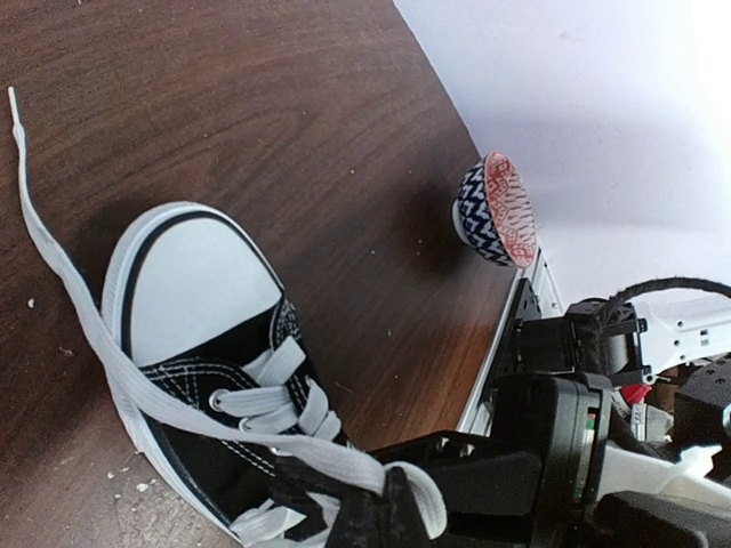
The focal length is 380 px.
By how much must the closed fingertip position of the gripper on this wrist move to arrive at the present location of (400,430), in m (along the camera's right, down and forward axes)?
(0.017, 0.051, 0.170)

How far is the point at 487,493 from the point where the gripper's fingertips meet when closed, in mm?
31

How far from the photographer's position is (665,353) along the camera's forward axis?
0.287 m

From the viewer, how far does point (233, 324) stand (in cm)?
14.1

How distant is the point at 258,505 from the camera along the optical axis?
137 millimetres

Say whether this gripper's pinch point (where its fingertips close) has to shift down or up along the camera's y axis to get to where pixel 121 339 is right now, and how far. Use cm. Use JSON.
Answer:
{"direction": "up", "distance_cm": 3.4}

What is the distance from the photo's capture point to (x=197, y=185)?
0.584 feet

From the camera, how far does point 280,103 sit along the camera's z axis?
22.7 cm

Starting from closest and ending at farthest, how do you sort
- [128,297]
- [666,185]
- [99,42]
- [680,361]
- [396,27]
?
[128,297] → [99,42] → [680,361] → [396,27] → [666,185]

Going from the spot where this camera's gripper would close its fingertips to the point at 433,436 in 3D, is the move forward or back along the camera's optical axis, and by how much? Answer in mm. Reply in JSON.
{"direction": "forward", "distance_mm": 50}

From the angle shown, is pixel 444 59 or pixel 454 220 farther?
pixel 444 59

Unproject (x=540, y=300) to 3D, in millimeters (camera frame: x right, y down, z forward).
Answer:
(241, 22, 526)

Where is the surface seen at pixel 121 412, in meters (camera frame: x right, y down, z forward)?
(-0.099, 0.049, 0.122)

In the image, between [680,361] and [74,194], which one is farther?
[680,361]

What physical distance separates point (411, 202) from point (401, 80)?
0.136m

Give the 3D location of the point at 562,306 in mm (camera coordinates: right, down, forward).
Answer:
(329, 37, 623)

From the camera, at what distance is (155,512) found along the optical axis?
133 mm

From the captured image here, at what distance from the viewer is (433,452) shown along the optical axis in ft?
0.452

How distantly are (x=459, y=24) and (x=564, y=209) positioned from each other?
0.300 m

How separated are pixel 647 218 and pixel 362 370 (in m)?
0.486

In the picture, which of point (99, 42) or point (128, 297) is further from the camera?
point (99, 42)

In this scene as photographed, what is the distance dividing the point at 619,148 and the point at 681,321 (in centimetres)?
26.3

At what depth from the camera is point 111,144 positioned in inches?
5.67

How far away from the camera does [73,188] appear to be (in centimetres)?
13.0

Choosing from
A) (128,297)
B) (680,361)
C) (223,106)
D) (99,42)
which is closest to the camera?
(128,297)

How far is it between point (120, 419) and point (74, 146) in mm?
123

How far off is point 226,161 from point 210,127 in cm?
2.2
